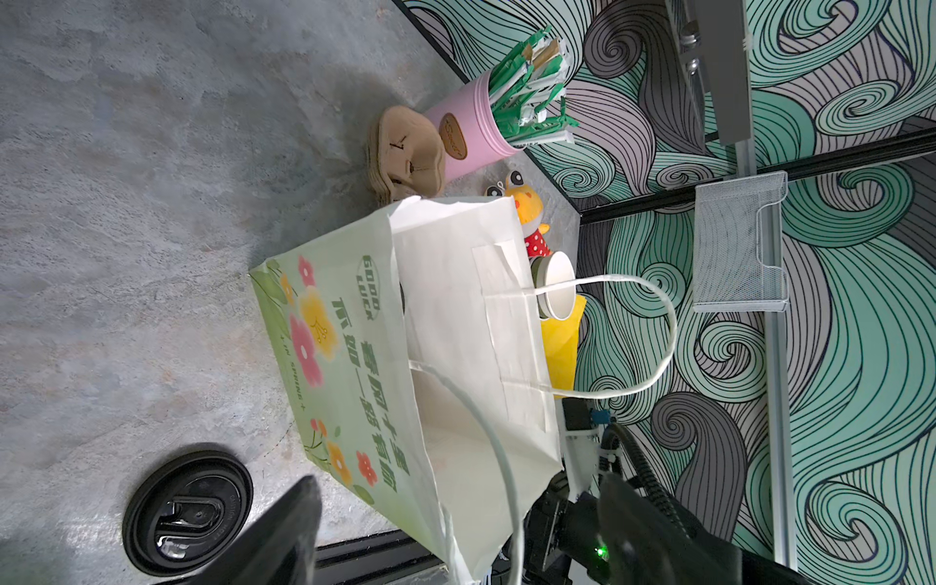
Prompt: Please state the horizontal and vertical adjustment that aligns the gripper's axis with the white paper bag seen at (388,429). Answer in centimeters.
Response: left 4.1 centimeters and down 6.4 centimeters

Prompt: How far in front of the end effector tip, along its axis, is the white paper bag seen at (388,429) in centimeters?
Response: about 8.2 centimeters

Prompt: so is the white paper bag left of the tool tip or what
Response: yes

